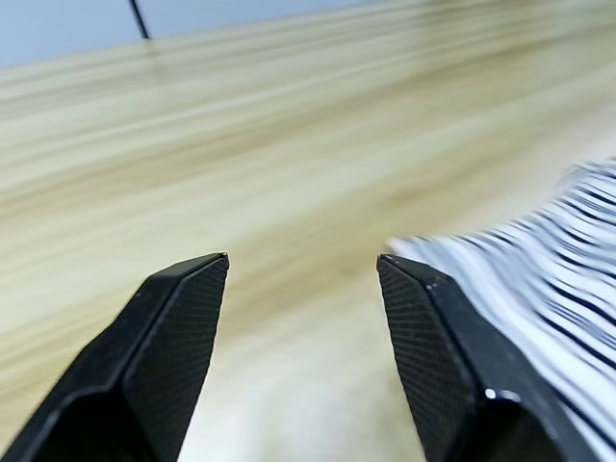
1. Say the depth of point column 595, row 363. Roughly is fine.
Roughly 12 centimeters from the viewpoint.
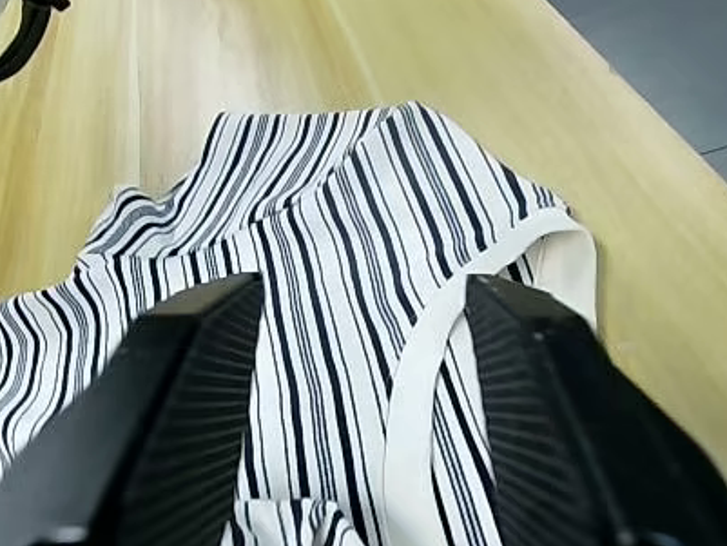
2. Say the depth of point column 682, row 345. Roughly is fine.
Roughly 17 centimeters from the viewpoint.
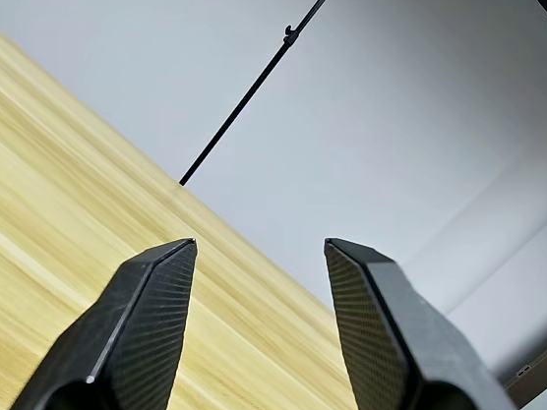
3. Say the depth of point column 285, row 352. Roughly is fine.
Roughly 46 centimeters from the viewpoint.
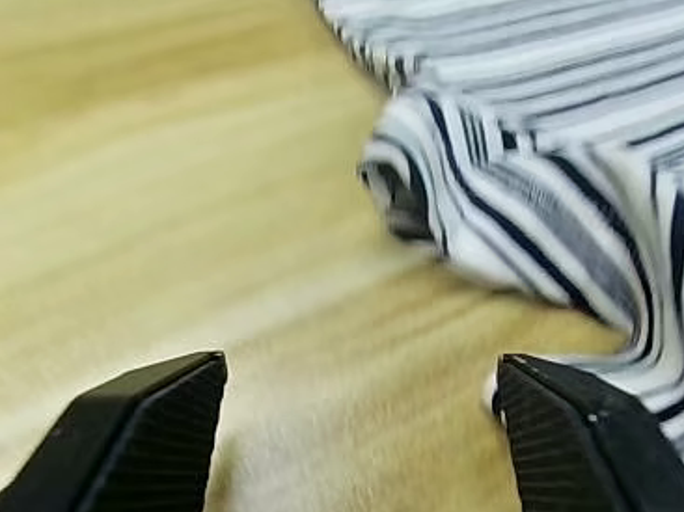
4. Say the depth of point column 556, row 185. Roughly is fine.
Roughly 13 centimeters from the viewpoint.
